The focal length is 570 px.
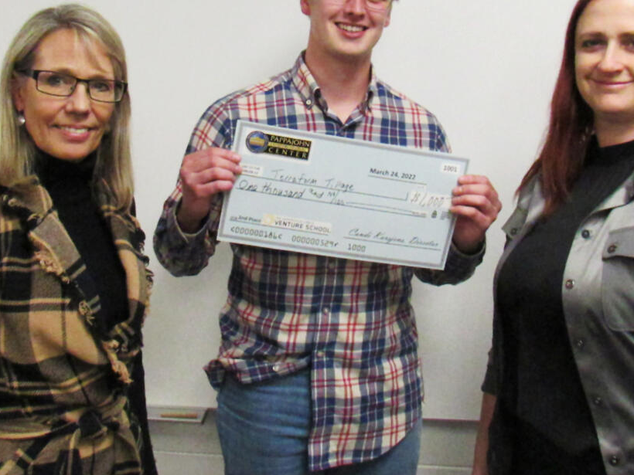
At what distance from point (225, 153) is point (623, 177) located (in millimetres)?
711

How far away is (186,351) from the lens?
5.43 ft

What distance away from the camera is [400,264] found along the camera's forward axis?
113 centimetres

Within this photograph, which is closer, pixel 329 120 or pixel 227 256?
pixel 329 120

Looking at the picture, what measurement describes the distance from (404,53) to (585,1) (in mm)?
560

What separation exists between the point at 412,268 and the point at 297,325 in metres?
0.32

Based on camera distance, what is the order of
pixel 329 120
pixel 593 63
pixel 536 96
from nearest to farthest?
1. pixel 593 63
2. pixel 329 120
3. pixel 536 96

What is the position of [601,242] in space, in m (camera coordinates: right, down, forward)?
(0.47, 0.01, 0.92)

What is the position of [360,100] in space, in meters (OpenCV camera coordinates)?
(0.09, -0.30, 1.21)

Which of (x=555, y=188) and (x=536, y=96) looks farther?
(x=536, y=96)

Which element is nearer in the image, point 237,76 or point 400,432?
point 400,432

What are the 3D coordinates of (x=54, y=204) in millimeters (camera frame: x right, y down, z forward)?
(-469, -60, 1034)

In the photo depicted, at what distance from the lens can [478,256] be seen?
121 centimetres

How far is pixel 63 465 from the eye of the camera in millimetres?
971

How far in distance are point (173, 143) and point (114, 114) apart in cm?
48

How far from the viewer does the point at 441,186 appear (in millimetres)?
1087

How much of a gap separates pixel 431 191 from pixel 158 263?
0.88 m

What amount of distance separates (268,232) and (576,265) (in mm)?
550

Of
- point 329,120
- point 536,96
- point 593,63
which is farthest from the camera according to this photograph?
point 536,96

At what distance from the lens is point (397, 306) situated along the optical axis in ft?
4.06

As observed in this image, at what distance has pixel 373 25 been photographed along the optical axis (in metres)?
1.13

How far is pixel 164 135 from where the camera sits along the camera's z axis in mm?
1571

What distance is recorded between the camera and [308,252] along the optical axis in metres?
1.10
